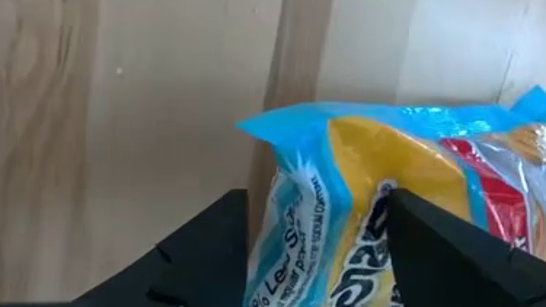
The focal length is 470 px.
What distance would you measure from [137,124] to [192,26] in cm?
2.7

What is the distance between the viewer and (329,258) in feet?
0.348

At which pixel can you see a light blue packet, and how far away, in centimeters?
(415, 154), 10.6 centimeters

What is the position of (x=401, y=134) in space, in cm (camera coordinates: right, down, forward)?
(2.9, -0.4, 10.6)

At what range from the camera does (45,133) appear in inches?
4.05

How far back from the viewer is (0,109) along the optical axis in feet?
0.320

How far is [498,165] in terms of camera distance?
12.0cm

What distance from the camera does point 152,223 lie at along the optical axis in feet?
0.400

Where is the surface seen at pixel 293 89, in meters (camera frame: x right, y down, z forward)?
(0.006, -0.017, 0.127)

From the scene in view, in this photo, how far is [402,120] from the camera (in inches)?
4.53

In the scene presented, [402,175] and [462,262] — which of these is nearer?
[462,262]

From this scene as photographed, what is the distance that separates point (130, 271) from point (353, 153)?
0.055m

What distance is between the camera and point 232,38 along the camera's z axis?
11.5 cm

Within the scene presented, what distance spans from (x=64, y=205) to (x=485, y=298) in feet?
0.295

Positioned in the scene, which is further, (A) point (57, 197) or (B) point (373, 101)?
(B) point (373, 101)

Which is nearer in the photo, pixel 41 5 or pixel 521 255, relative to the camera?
pixel 521 255

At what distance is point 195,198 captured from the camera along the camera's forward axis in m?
0.125

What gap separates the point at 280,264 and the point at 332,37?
0.204 ft
